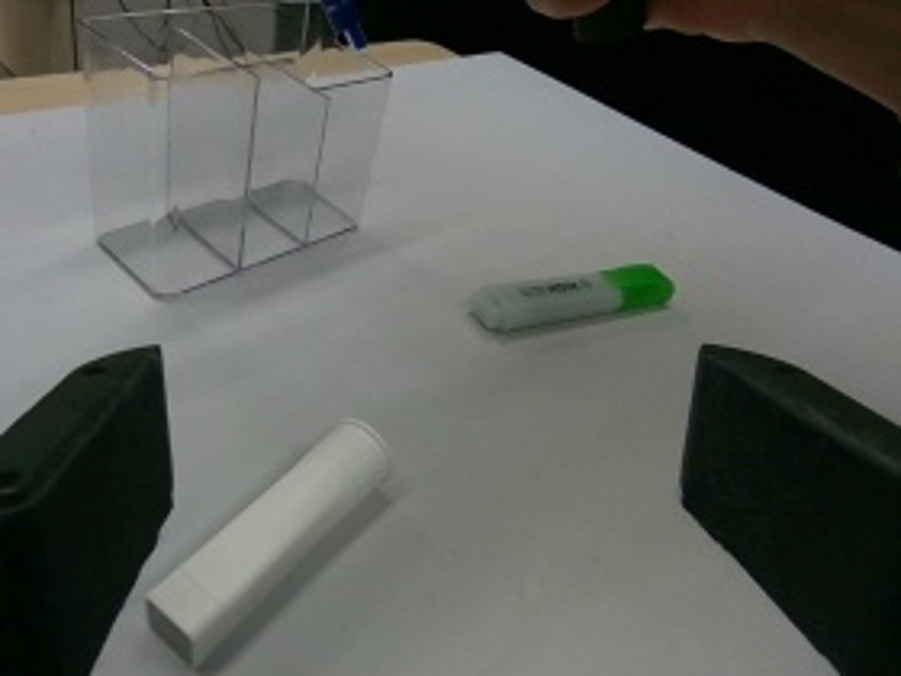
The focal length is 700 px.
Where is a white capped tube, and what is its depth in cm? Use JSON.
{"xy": [275, 535], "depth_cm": 20.5}
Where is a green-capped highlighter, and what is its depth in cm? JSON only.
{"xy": [574, 300], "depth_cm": 34.8}
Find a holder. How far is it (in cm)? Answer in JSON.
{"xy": [242, 149], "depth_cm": 28.6}
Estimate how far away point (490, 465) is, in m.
0.270
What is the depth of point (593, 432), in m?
0.295
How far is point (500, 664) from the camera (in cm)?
20.9
